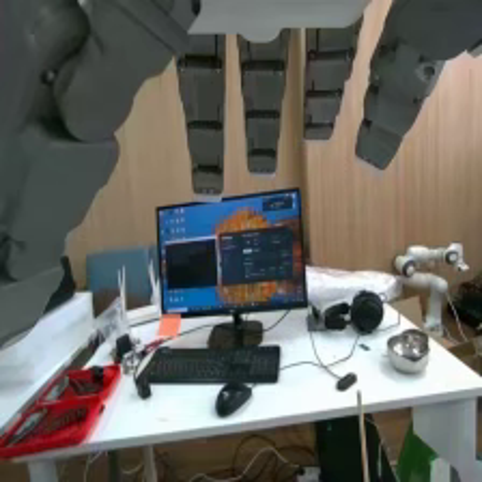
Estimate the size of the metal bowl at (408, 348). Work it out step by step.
True span ≈ 11.4 cm
Opposite edges: (408, 330), (408, 373)
Span in pixels = 373 - 330 = 43 px
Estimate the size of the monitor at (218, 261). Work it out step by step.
True span ≈ 53.4 cm
Opposite edges: (159, 266), (301, 256)
Span in pixels = sqrt((301 - 159)^2 + (266 - 256)^2) = 142 px
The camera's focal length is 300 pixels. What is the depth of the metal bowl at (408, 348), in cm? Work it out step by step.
Distance = focal length * true span / span in pixels = 300 * 11.4 / 43 = 79.5 cm
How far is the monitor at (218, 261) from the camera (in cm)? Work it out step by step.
Distance = focal length * true span / span in pixels = 300 * 53.4 / 142 = 112.8 cm
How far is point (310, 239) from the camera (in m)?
2.620
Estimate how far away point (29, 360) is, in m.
0.988
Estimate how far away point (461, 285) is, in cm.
278.3
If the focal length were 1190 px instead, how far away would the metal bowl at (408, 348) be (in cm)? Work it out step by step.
Distance = focal length * true span / span in pixels = 1190 * 11.4 / 43 = 315.5 cm
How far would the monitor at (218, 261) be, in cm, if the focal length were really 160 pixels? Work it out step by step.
Distance = focal length * true span / span in pixels = 160 * 53.4 / 142 = 60.2 cm
